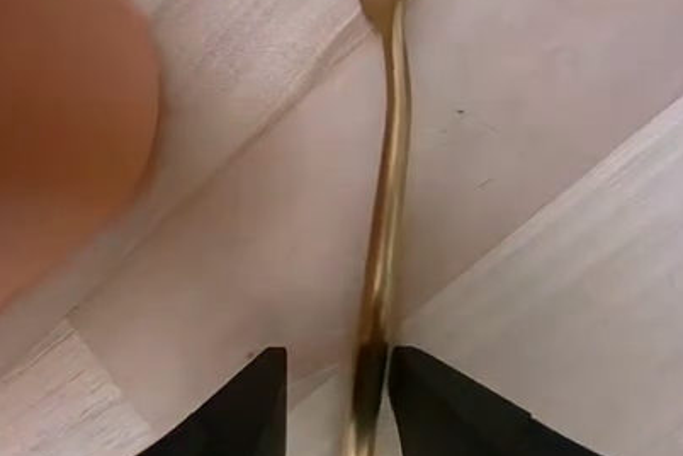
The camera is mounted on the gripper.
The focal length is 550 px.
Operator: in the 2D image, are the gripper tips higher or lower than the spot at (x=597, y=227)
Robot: lower
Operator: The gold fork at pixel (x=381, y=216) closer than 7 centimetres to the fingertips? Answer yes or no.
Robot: yes
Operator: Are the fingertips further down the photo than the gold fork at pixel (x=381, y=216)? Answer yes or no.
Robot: yes
